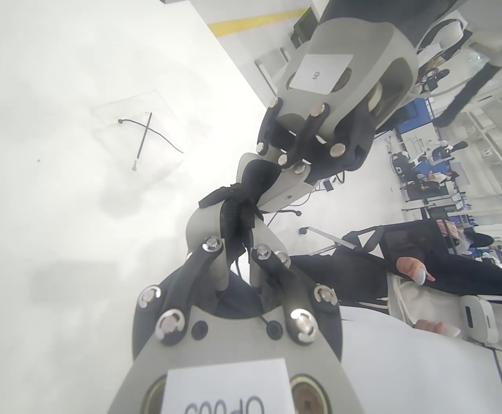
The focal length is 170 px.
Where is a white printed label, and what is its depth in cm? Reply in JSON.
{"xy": [255, 387], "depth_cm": 4.8}
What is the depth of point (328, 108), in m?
0.09
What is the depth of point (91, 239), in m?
0.20
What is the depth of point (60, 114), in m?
0.21
